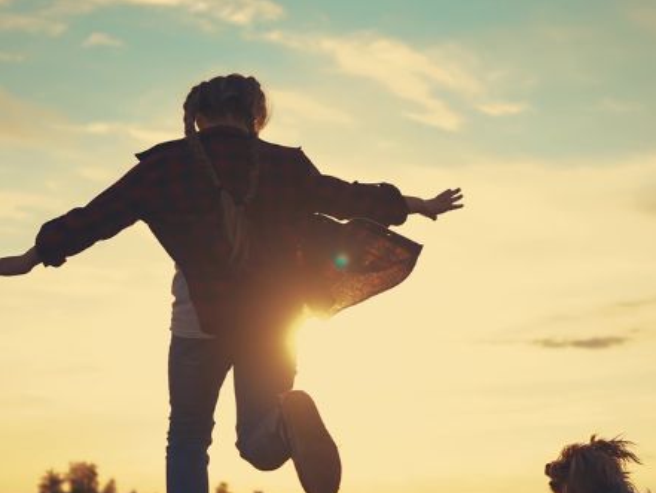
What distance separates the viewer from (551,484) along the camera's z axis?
7.84m

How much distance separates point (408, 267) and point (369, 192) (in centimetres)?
75

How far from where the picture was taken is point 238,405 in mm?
6721

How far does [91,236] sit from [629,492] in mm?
4165

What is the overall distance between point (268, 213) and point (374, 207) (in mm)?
831

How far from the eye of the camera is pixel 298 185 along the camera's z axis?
22.6 ft

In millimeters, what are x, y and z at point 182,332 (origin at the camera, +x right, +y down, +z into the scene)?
(-932, 552, 6708)

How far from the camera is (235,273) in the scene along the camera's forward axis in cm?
658

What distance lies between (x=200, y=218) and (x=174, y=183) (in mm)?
278

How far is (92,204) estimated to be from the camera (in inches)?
270

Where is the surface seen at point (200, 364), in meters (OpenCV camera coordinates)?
(-0.82, 0.75, 6.70)

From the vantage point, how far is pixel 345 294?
738cm

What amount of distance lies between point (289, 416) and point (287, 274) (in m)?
0.99

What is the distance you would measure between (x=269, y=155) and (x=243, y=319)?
1085 mm

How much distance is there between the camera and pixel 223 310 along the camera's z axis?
6.55 meters

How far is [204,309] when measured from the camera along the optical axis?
21.5 ft

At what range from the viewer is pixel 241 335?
260 inches

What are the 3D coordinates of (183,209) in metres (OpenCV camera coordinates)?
(-0.90, -0.23, 6.62)
